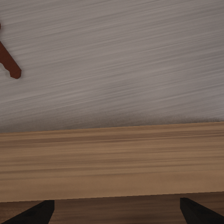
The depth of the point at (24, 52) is 125 millimetres.
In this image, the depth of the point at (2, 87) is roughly 127 millimetres.
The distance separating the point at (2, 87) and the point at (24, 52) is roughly 26 millimetres.
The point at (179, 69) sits 121 millimetres from the camera.
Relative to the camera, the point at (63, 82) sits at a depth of 125 millimetres.
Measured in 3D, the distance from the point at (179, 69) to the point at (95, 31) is 57 millimetres.
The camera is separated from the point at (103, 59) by 123 millimetres.
